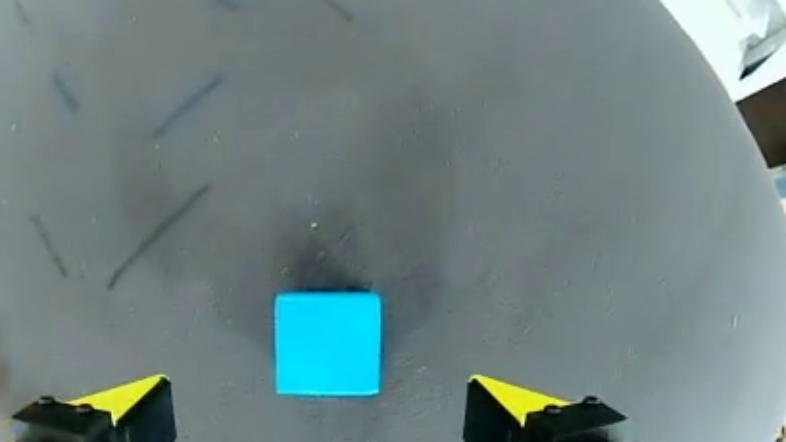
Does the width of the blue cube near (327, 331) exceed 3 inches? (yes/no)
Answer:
no
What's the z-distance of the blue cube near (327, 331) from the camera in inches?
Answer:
4.4 inches
